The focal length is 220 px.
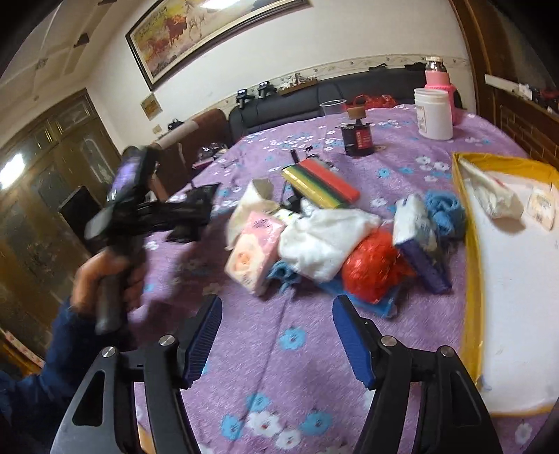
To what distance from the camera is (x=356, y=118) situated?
32.6 centimetres

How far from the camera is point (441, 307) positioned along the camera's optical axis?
0.447 feet

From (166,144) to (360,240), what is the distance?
1.592 metres

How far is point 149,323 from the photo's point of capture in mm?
241

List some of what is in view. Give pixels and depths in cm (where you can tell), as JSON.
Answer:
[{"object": "white cloth", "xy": [321, 238], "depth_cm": 16.7}, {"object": "black sofa", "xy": [314, 94], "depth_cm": 125.8}, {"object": "blue knit", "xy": [445, 210], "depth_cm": 15.1}, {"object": "yellow-rimmed white tray", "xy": [473, 244]}, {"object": "coloured sponge block", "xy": [321, 185], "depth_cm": 22.4}, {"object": "pink tissue pack", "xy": [253, 251], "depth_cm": 21.6}]

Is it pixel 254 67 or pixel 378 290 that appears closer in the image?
pixel 378 290

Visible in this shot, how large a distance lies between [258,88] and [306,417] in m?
1.952

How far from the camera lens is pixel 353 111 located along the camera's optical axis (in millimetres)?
321

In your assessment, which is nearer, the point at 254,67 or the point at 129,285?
the point at 129,285

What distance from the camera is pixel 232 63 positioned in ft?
4.551

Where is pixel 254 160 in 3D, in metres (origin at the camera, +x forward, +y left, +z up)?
(0.548, 0.058, 0.218)

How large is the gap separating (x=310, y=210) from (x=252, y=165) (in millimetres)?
332

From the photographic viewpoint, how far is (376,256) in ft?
0.468

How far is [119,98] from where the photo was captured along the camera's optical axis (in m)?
1.846

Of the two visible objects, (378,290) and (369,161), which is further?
(369,161)

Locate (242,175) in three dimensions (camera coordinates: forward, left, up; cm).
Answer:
(48.8, 7.8, 15.7)

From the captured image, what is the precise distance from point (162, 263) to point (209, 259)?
114 millimetres

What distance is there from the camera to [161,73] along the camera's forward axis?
5.041 feet
